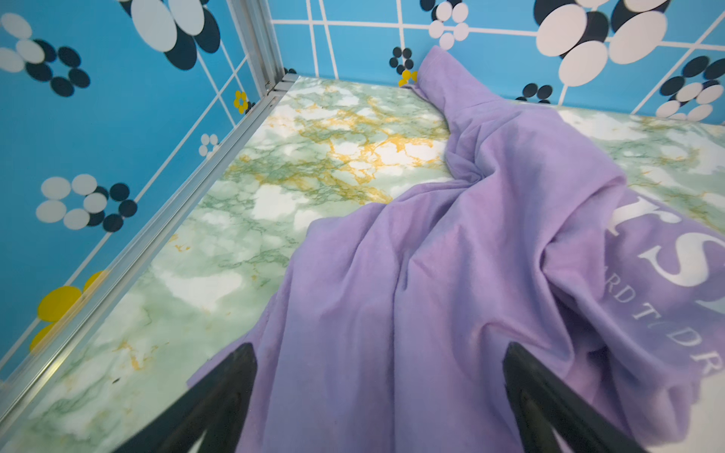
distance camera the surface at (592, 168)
about 15.5 cm

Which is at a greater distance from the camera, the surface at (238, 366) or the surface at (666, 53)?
the surface at (666, 53)

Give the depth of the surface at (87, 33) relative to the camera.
about 20.9 cm

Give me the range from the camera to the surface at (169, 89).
about 28.2 cm

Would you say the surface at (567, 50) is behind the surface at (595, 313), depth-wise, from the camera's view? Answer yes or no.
yes

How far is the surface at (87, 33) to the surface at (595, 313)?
about 40.0 cm

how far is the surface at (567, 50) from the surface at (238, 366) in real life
about 48.1 cm

